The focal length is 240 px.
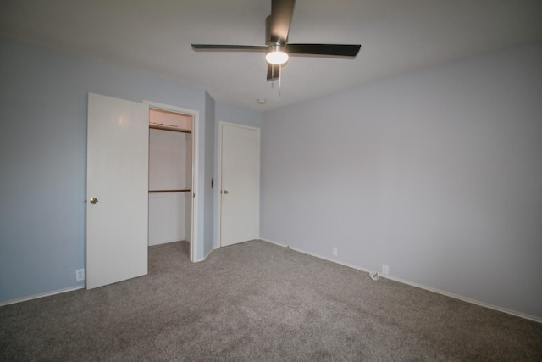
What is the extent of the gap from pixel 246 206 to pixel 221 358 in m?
2.99

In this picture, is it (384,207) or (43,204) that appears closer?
(43,204)

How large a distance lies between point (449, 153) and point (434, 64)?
38.8 inches

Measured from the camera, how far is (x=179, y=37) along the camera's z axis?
220cm

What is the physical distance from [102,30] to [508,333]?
4.32 meters

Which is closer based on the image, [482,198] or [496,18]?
[496,18]

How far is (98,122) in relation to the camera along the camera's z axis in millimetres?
2602

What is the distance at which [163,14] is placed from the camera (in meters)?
1.89

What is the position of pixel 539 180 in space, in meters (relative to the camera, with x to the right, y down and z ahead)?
(2.38, -0.01, 2.11)

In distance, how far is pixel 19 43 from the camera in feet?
7.47

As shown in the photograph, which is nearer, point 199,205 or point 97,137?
point 97,137

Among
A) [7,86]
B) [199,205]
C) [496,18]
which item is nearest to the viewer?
[496,18]

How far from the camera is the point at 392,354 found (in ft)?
5.63

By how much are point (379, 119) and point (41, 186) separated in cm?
387

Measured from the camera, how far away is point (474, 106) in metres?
2.41

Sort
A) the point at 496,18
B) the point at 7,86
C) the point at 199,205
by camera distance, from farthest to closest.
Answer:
the point at 199,205 → the point at 7,86 → the point at 496,18

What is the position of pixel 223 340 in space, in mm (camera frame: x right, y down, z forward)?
(-365, 1235, 1845)

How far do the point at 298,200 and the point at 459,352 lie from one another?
267 cm

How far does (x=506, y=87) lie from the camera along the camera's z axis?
7.41 feet

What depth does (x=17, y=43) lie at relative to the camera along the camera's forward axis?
2.27 meters

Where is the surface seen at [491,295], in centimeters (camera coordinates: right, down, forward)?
(216, 112, 233)

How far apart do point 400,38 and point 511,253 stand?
2245 mm

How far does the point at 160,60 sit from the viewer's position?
104 inches
